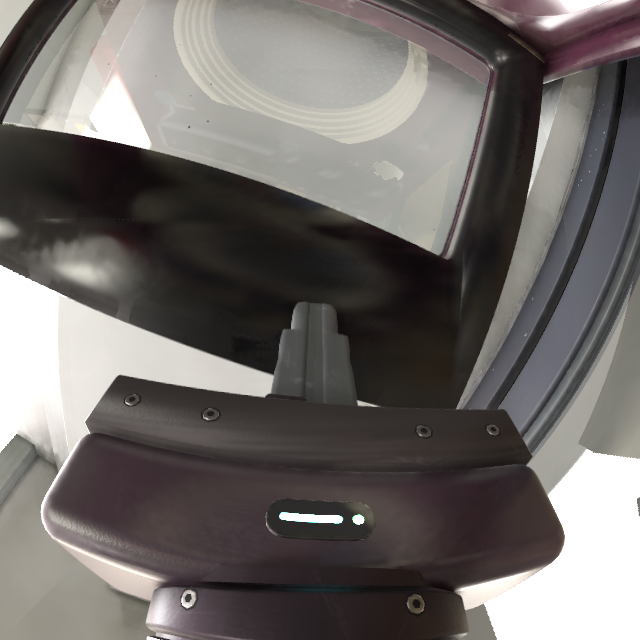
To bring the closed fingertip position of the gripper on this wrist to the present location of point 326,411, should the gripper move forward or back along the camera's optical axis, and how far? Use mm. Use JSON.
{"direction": "back", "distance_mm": 89}

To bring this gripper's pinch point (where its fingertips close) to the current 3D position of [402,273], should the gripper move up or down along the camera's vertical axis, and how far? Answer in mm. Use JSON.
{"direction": "up", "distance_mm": 29}

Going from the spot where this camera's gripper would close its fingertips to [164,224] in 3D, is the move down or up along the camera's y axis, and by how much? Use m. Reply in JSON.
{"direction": "up", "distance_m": 0.056}

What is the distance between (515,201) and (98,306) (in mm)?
296

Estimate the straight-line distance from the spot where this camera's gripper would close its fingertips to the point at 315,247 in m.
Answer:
0.045

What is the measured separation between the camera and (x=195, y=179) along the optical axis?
0.165 metres

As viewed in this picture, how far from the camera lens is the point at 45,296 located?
840 mm

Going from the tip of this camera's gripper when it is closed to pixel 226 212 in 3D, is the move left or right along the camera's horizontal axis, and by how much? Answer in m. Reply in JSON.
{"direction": "left", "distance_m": 0.050}

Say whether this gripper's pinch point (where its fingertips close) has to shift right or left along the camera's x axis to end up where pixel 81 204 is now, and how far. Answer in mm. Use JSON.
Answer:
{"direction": "left", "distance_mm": 150}

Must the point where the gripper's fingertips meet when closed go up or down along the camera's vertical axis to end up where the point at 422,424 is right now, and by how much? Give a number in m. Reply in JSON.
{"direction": "down", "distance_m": 0.026}

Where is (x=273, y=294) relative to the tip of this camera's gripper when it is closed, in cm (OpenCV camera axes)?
(-2.3, -1.5, 1.8)

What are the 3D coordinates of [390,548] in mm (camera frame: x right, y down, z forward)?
(12, 39, 44)

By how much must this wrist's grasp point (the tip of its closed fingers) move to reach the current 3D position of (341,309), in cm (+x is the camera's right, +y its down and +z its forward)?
(1.6, -0.6, 2.5)

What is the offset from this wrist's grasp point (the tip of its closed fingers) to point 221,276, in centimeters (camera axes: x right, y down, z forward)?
(-5.3, -2.5, 1.3)

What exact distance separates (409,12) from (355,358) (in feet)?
0.954

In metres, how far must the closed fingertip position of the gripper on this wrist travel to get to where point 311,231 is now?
0.054

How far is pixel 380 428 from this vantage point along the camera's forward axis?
2.80 inches

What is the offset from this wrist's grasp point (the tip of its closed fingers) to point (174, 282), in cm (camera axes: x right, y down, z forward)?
(-8.2, -2.2, 0.9)

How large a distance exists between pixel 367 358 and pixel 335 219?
0.284ft

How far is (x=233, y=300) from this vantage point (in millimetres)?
180
